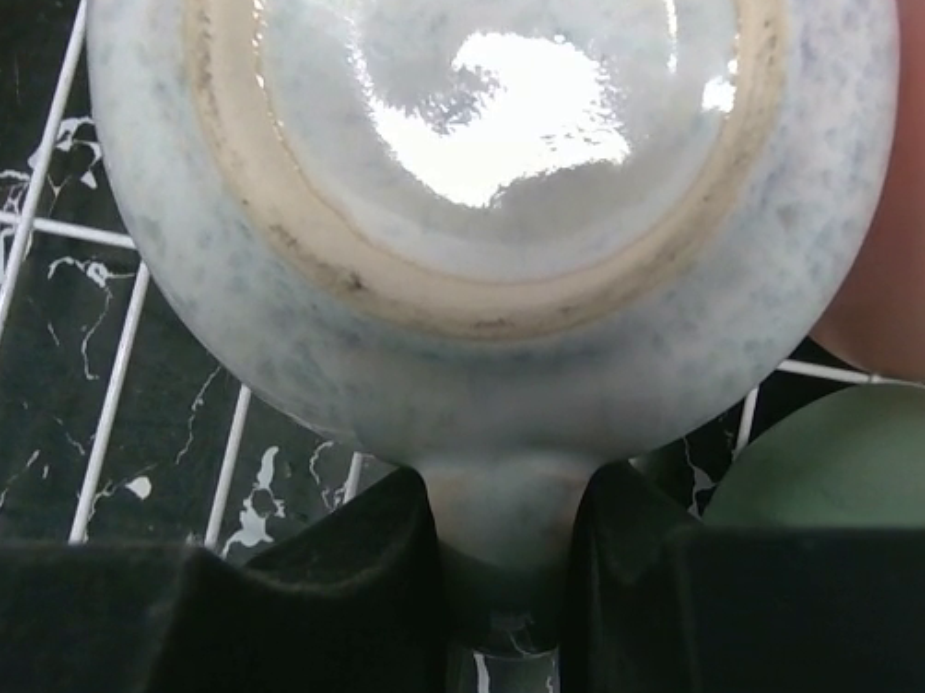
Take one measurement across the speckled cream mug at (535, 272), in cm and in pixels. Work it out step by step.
True span: about 7.3 cm
Endpoints: (152, 272), (844, 272)
Apparent span = 844 - 152 = 692 px
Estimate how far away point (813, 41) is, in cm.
6.8
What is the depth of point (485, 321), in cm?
6.9
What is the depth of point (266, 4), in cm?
6.4
